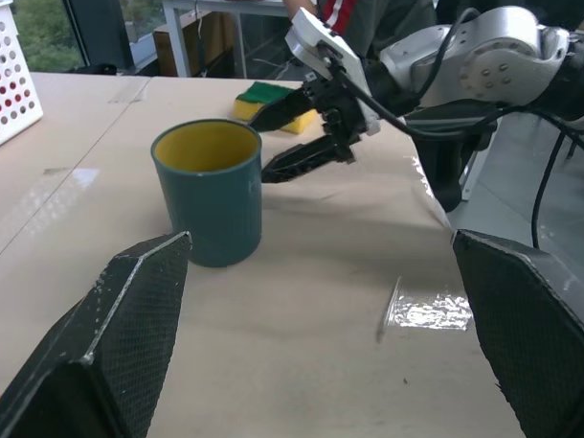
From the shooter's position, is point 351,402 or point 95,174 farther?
point 95,174

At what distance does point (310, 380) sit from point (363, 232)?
0.15m

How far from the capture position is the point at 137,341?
6.8cm

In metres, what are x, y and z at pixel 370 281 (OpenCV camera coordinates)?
(0.061, 0.048, 0.294)

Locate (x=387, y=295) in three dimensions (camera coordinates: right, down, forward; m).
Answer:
(0.071, 0.057, 0.283)

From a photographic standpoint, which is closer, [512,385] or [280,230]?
[512,385]

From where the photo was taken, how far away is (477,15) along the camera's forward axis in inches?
11.21

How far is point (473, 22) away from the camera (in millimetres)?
280

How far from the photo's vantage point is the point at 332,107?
297mm

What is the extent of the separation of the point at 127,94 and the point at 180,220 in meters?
0.38

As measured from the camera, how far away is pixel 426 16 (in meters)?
0.86

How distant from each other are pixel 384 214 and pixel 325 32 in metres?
0.17

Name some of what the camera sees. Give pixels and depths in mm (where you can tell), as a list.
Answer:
- mug (213,191): 258 mm
- yellow-green sponge (268,94)
- person (365,10): 814 mm

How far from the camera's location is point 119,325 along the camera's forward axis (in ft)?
0.20

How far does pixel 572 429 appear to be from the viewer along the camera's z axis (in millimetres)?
63

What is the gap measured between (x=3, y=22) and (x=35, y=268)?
31.5 cm

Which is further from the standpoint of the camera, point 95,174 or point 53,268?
point 95,174

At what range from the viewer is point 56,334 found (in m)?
0.06
